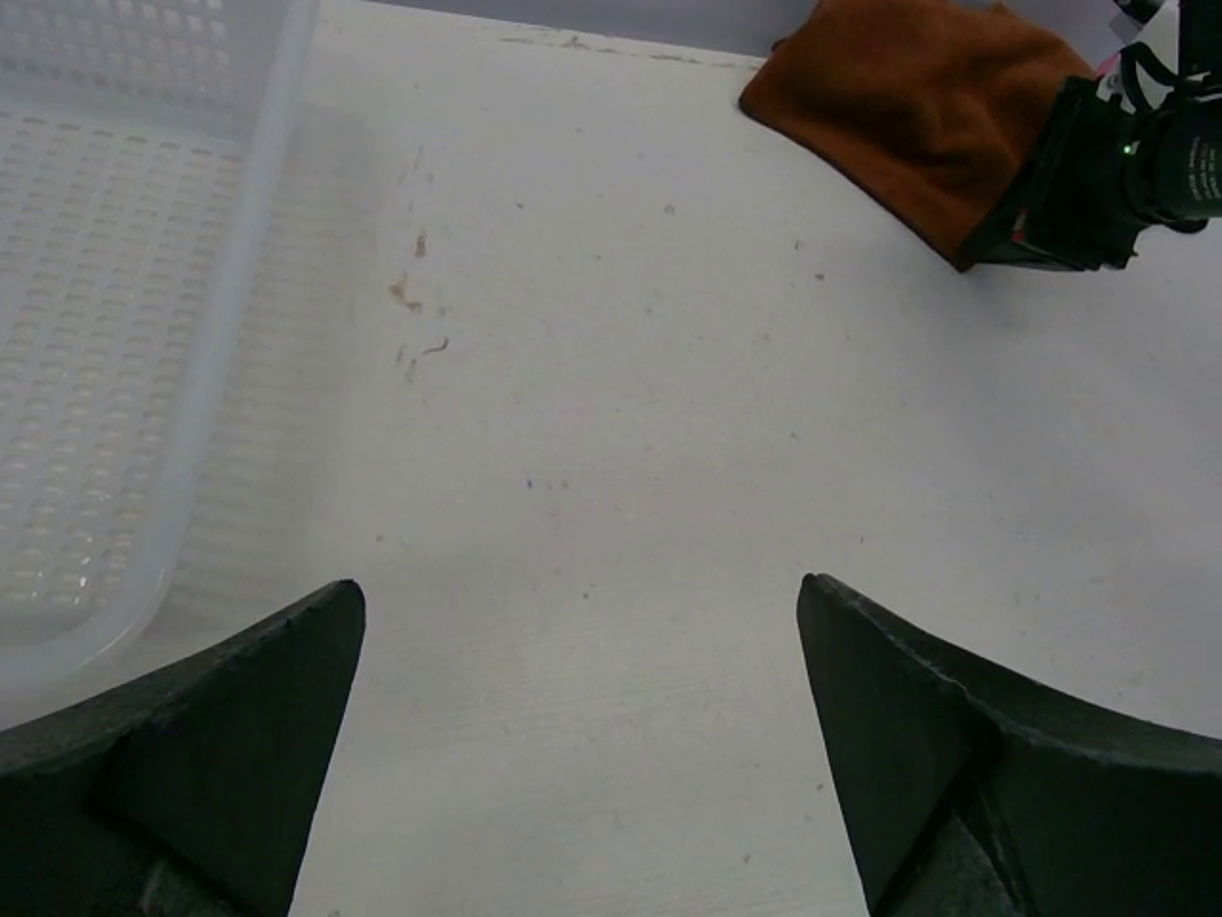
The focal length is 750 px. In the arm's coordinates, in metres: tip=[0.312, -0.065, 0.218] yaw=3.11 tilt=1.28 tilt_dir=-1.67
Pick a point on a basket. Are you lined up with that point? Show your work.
Basket: pixel (146, 109)
Going straight down, the gripper lands at: (492, 710)
Error right in the picture ≈ -0.211 m
Error up in the picture ≈ 0.301 m
Picture right, in the arm's axes = (cos(yaw), sin(yaw)) = (cos(3.11), sin(3.11)) = (-1.000, 0.032)
Picture up, in the arm's axes = (-sin(yaw), cos(yaw)) = (-0.032, -1.000)
Move = error right × picture right + error up × picture up = -0.211 × (-1.000, 0.032) + 0.301 × (-0.032, -1.000) = (0.201, -0.308) m
Target = tip + move = (0.312, -0.065) + (0.201, -0.308) = (0.513, -0.373) m
Length of the move = √(0.201² + (-0.308)²) = 0.368 m
Lined up (within 0.02 m)? 0.368 ≥ 0.02, so no
